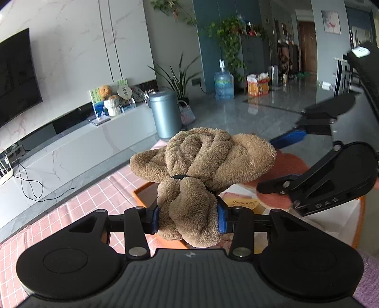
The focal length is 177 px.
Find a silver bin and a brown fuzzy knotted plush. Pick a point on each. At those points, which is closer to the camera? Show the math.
Silver bin: pixel (164, 115), depth ≈ 146.8 cm
Brown fuzzy knotted plush: pixel (204, 161), depth ≈ 13.3 cm
Compare the depths: 13.3 < 146.8
Closer: brown fuzzy knotted plush
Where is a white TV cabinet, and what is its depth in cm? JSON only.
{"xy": [71, 147], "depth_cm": 115.1}
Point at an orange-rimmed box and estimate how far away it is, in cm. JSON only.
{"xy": [140, 196], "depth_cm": 23.8}
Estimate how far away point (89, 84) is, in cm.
129.7
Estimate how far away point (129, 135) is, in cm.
149.5
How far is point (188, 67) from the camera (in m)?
1.979
